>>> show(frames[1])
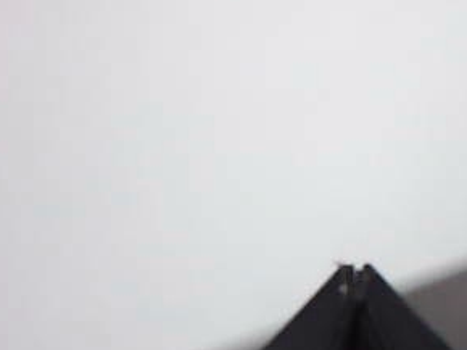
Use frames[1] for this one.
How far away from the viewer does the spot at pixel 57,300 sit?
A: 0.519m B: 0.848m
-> B
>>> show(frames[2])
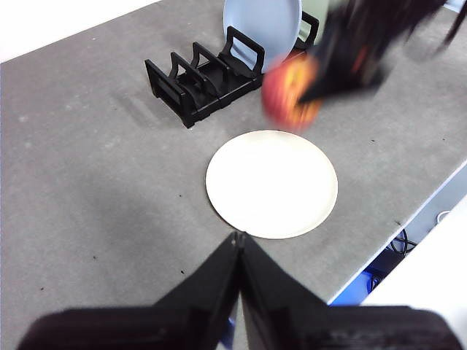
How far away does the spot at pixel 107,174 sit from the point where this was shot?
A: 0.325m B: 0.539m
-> B
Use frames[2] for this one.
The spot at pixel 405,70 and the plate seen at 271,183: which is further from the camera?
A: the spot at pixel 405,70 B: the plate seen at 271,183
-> A
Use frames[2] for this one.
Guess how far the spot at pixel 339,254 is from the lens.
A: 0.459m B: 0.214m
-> A
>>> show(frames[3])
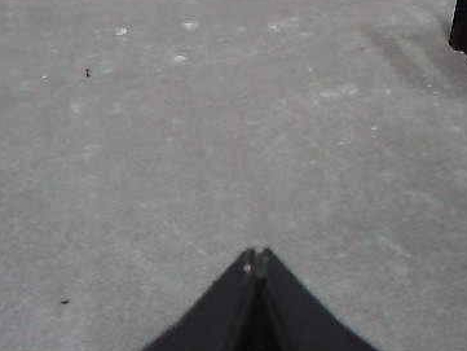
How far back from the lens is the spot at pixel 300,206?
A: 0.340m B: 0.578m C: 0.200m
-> A
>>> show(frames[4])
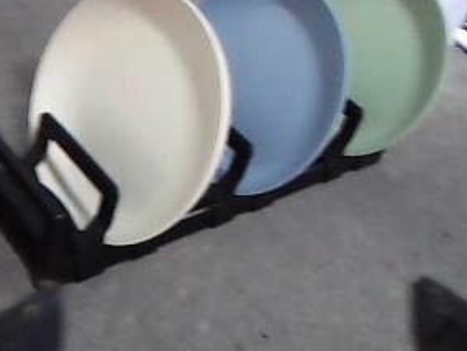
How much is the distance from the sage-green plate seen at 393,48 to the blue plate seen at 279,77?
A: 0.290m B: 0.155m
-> B
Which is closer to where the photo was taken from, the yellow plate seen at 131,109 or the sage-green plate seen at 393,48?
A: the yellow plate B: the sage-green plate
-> A
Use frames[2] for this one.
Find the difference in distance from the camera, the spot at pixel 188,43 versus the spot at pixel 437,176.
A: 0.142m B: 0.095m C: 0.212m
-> C
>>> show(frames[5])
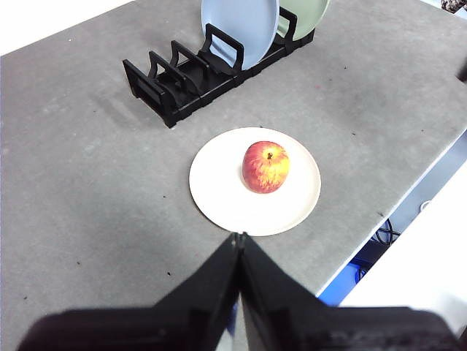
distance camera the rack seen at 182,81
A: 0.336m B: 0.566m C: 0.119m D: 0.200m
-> B
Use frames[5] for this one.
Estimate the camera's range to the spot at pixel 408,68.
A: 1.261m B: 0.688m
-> B
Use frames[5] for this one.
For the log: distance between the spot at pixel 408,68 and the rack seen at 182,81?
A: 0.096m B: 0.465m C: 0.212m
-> B
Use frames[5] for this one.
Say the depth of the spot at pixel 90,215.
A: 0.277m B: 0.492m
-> B
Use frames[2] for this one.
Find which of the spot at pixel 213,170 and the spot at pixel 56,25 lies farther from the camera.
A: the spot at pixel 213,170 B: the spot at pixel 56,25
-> B
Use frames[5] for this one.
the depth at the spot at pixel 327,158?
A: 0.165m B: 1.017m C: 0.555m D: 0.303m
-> C
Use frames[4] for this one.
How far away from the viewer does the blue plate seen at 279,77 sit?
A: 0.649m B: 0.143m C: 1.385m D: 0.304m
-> A
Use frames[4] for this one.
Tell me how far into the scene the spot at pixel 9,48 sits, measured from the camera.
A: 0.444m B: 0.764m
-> B
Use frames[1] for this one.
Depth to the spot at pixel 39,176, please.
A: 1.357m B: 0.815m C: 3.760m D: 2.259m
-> B
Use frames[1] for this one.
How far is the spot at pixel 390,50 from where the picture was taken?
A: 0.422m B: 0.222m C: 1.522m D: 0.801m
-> D
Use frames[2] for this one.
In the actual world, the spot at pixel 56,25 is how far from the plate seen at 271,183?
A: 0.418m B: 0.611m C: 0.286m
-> B
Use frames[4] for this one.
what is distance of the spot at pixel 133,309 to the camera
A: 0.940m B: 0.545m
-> B
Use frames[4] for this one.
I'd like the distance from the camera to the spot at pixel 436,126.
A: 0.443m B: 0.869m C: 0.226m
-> B
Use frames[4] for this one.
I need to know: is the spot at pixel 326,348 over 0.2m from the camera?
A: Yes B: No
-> A
